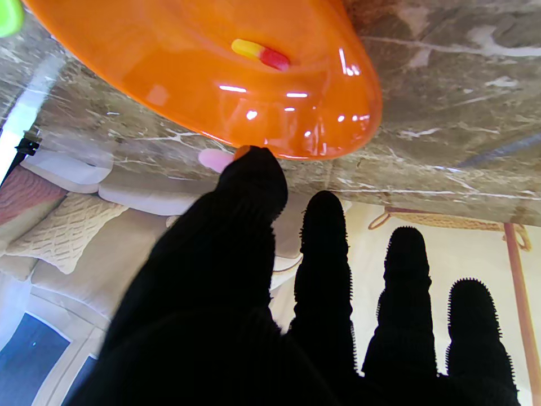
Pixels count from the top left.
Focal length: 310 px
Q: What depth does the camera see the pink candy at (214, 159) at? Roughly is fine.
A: 43cm.
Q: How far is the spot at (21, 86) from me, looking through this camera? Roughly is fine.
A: 40cm.
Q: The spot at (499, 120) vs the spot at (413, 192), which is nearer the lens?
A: The spot at (499, 120).
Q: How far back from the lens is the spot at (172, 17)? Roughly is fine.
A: 16cm.
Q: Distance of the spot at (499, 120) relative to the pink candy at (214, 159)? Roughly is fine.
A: 34cm.
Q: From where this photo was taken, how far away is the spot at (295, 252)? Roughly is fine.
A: 42cm.
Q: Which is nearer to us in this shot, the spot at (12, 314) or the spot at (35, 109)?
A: The spot at (35, 109).
